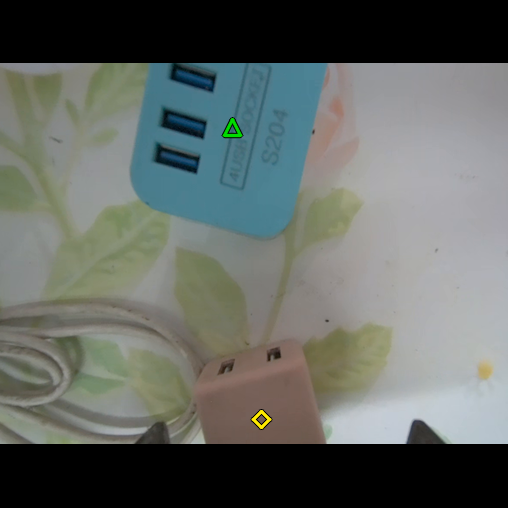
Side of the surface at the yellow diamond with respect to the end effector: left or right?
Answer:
left
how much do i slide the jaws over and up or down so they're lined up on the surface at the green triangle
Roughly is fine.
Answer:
2 cm left / 9 cm up
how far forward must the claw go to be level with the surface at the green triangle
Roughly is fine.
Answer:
about 3 cm
